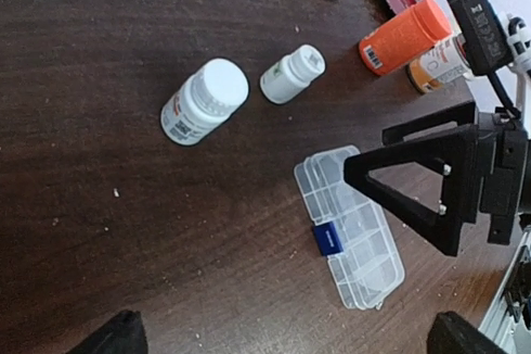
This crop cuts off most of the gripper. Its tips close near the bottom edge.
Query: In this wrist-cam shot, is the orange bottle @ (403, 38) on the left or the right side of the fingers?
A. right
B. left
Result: A.
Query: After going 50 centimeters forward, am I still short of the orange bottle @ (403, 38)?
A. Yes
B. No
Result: B.
